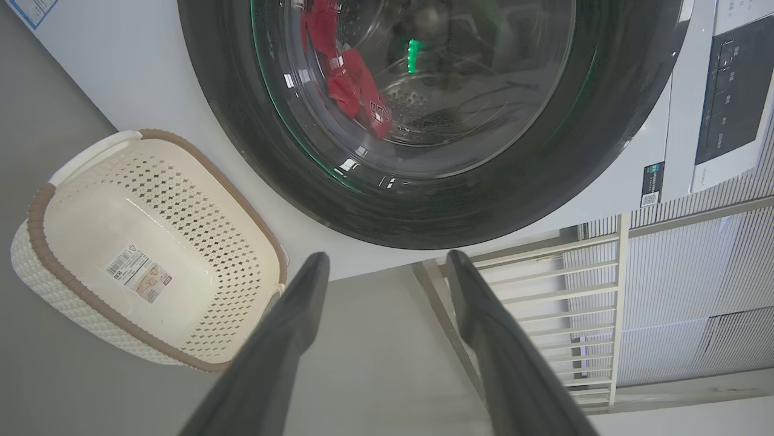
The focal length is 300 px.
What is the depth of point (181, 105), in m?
0.385
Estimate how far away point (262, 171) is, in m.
0.379
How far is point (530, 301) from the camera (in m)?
1.690
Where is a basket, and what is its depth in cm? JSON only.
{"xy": [146, 250], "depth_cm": 43.0}
